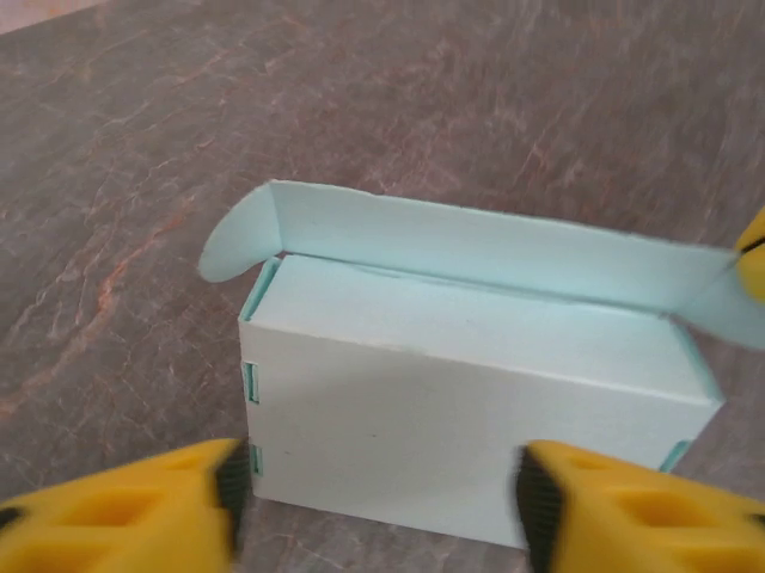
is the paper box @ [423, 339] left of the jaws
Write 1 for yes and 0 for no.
0
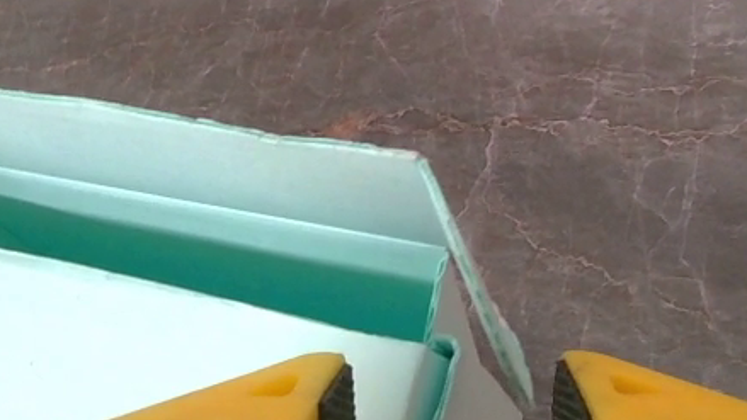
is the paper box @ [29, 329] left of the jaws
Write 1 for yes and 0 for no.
1
